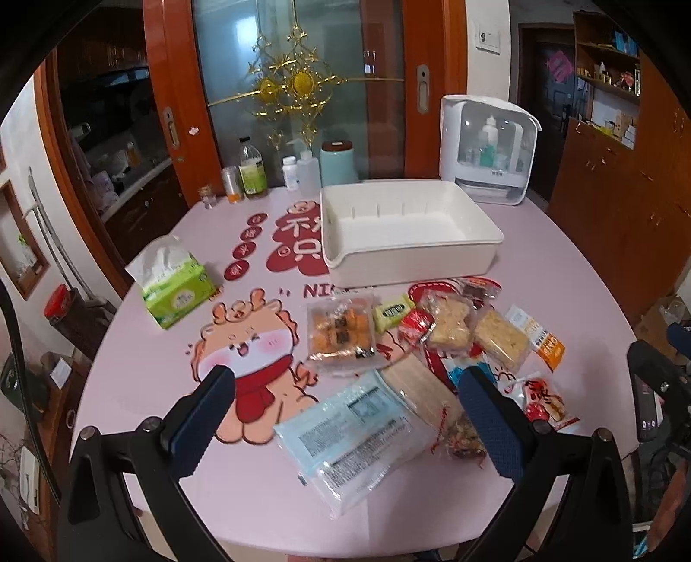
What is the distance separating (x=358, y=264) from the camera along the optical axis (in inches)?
15.91

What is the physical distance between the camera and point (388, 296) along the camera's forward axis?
1.419ft

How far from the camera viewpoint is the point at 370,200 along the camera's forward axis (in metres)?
0.57

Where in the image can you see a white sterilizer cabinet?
(488, 149)

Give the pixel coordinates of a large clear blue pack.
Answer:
(350,437)

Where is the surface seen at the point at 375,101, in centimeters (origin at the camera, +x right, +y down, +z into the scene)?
(9.5, -56.8, 63.7)

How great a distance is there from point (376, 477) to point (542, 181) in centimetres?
334.2

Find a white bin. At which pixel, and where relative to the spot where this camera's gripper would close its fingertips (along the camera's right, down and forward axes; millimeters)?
[410, 255], offset (104, -92, 270)

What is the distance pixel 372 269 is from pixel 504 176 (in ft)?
1.62

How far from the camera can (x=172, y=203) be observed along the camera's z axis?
5.129 feet

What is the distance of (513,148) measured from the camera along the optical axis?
51.6 cm

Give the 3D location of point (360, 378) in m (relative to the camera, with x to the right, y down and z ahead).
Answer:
(0.021, 0.105, 0.313)

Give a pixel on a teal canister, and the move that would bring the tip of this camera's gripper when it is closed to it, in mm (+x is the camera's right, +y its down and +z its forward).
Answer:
(339, 167), offset (-11, -375, 534)

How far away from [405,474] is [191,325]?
40.6cm

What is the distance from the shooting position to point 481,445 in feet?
0.75

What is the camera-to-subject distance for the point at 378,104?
0.64 meters

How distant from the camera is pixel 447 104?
0.52 meters

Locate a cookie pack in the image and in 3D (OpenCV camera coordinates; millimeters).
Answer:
[341, 331], at (-2, 48, 333)

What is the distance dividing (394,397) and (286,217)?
51.2 centimetres

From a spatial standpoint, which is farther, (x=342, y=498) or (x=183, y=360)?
(x=183, y=360)

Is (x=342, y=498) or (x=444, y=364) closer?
(x=342, y=498)

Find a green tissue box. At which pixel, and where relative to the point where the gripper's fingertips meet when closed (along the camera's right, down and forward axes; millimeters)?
(175,288), offset (-287, -43, 259)

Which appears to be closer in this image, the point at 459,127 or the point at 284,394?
the point at 284,394
